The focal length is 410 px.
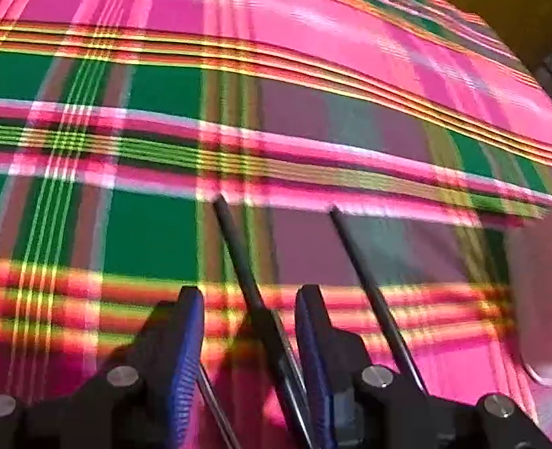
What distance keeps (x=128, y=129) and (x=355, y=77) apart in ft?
0.486

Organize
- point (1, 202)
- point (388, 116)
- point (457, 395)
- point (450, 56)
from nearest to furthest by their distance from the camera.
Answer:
point (1, 202) < point (457, 395) < point (388, 116) < point (450, 56)

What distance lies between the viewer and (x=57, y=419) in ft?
0.225

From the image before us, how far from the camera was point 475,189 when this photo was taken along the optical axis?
0.236 m

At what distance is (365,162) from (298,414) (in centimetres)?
12.7

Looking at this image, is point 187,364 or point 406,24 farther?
point 406,24

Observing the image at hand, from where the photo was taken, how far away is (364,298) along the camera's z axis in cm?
16.2

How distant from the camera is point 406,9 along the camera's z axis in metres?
0.387

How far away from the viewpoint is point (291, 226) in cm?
16.8

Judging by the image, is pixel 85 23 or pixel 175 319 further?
pixel 85 23

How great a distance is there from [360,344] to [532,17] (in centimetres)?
192.5

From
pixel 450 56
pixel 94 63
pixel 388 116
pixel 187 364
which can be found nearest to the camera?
pixel 187 364

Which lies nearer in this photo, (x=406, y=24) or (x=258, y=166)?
(x=258, y=166)

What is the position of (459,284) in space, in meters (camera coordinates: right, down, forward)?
(0.090, 0.030, 0.187)

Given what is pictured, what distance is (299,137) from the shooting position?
19.6 cm

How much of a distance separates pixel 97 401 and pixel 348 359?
54mm

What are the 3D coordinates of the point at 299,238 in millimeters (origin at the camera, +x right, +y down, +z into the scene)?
(9, 6, 166)

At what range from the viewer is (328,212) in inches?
7.05

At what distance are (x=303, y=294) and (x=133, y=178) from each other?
0.268ft

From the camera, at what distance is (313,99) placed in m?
0.213

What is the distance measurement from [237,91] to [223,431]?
0.153 meters

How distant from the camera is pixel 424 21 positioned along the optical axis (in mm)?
388

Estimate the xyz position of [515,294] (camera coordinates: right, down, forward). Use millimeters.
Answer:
(135, 41, 202)
